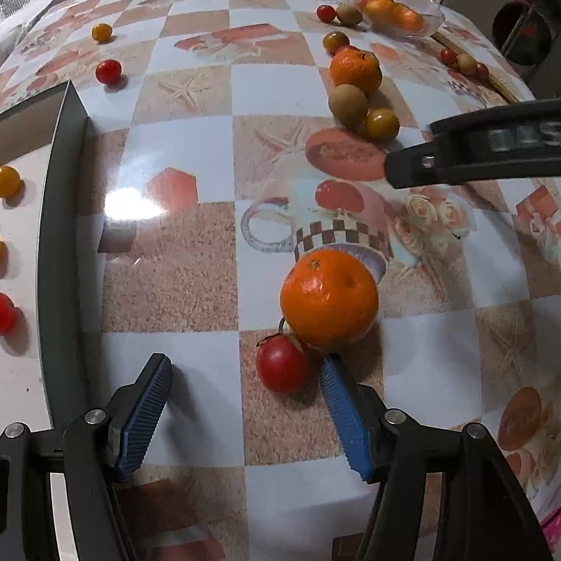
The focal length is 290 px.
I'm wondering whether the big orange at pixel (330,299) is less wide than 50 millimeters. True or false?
true
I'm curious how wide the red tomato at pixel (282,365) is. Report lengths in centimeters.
~2.4 centimeters
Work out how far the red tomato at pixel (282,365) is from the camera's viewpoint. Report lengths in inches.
~4.2 inches
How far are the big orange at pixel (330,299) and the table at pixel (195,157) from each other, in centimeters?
~10.7 centimeters
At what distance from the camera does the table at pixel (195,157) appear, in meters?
~0.150 meters
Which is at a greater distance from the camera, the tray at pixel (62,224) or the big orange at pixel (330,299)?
the tray
